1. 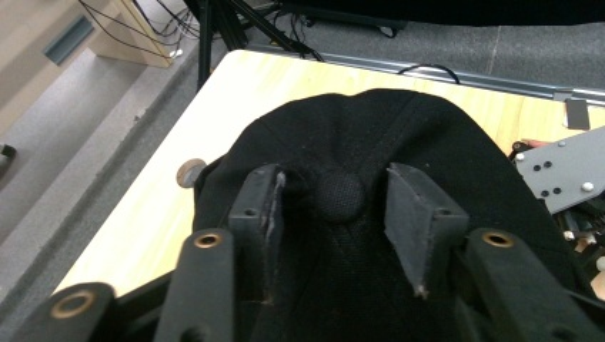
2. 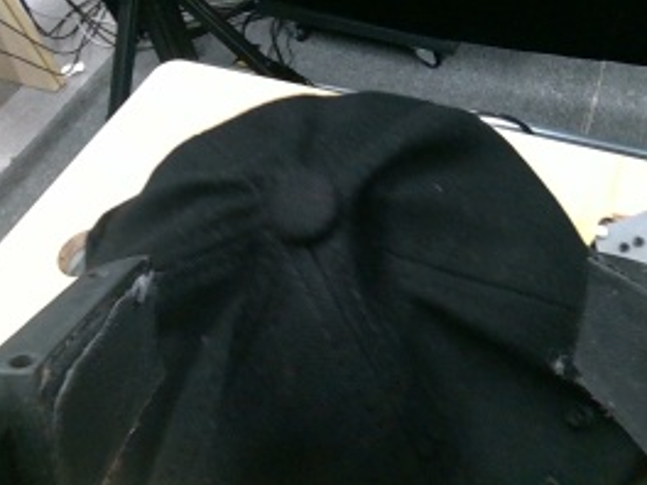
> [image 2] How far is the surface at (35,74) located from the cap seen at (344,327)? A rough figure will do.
172 centimeters
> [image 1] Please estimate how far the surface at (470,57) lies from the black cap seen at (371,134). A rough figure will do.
134 centimeters
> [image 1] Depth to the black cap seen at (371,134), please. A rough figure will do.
11 centimeters
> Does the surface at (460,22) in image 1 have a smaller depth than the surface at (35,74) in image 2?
yep
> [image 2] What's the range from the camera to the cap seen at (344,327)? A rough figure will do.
12 centimeters
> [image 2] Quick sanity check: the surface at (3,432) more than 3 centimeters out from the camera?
yep
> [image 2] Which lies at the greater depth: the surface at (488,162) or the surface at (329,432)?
the surface at (488,162)
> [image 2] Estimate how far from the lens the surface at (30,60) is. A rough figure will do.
147 centimeters
